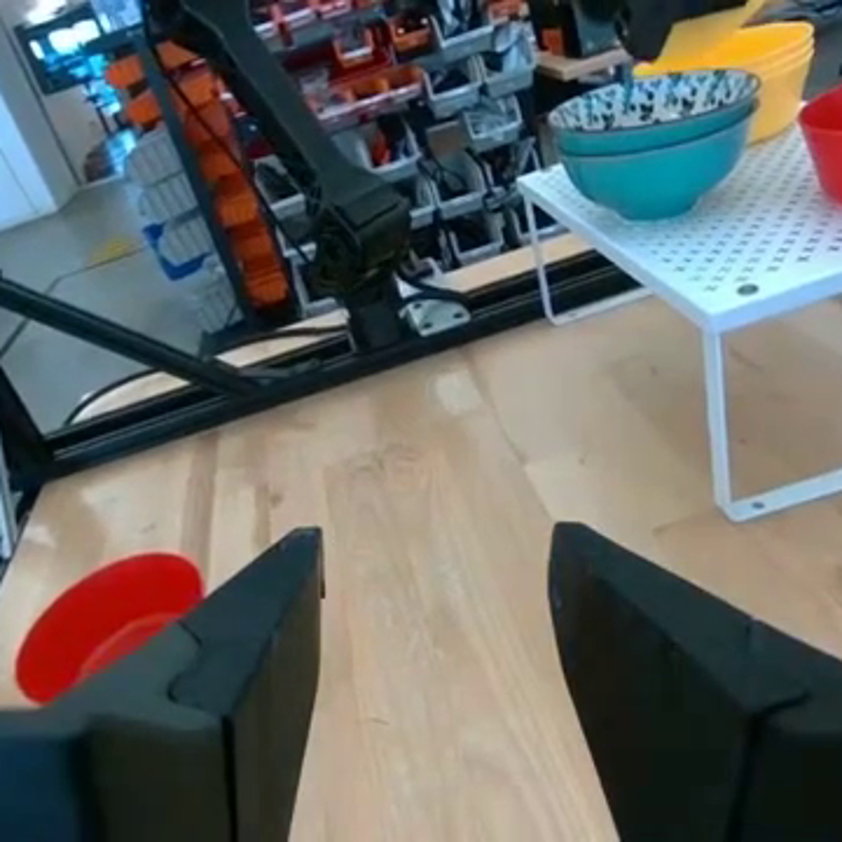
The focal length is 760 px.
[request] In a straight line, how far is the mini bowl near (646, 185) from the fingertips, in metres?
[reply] Roughly 0.399 m.
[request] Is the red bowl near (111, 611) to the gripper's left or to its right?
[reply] Left.
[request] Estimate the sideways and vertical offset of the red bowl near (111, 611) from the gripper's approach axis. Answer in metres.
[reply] 0.173 m to the left, 0.233 m down.
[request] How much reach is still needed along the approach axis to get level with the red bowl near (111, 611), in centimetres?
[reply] Roughly 32.7 cm.
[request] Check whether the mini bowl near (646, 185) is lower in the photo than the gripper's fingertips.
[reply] No.
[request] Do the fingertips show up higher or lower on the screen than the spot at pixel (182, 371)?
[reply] Lower.
